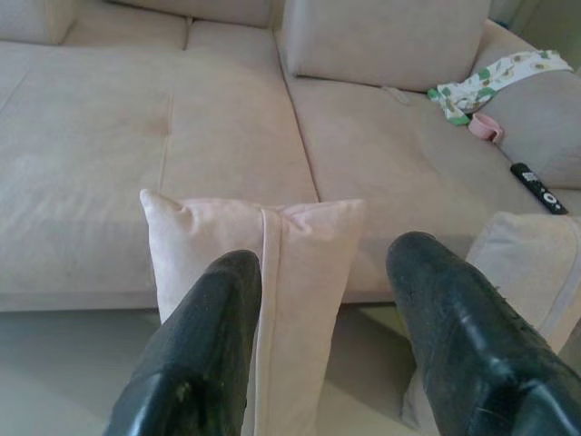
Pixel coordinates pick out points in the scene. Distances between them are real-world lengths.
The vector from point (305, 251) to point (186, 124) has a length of 0.468m.
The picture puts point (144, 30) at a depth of 1.042m.
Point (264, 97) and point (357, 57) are 0.318m apart.
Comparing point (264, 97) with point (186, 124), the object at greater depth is point (264, 97).
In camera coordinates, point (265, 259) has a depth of 0.423m.
